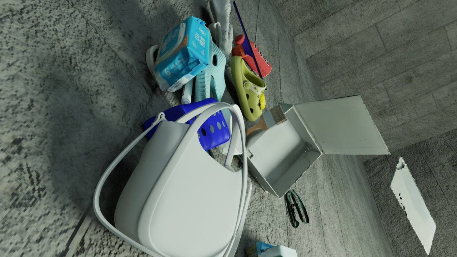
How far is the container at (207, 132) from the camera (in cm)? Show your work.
Edges: (146, 138), (225, 120)
True size ≈ 13.1 cm
Size in the image = sqrt((225 - 146)^2 + (138 - 120)^2) = 81 px
Focal length ≈ 330 px
Distance from the camera = focal length * true size / size in the image = 330 * 13.1 / 81 = 53.4 cm
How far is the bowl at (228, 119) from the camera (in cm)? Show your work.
Edges: (231, 104), (226, 154)
True size ≈ 10.4 cm
Size in the image = sqrt((231 - 226)^2 + (154 - 104)^2) = 50 px
Distance from the camera = focal length * true size / size in the image = 330 * 10.4 / 50 = 68.6 cm
